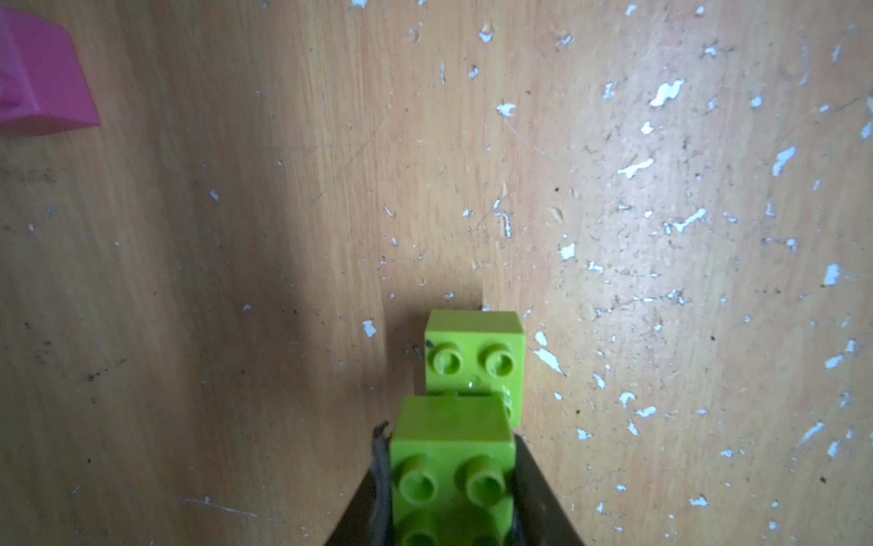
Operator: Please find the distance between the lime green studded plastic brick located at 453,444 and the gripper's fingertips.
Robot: about 2.9 cm
